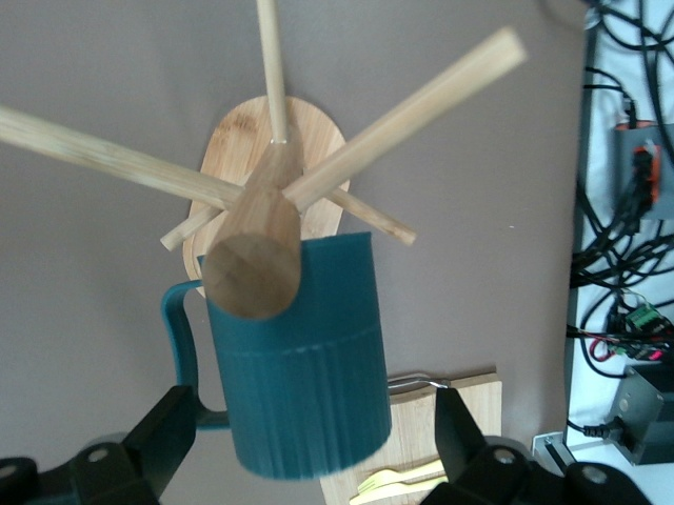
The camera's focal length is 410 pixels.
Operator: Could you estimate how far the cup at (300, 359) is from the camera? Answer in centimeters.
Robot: 12.0 cm, roughly.
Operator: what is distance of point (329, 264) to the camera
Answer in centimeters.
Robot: Approximately 11.9 cm.
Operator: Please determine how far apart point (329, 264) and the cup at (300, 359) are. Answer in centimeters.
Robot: They're about 2.9 cm apart.
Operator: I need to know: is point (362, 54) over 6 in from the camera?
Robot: Yes.
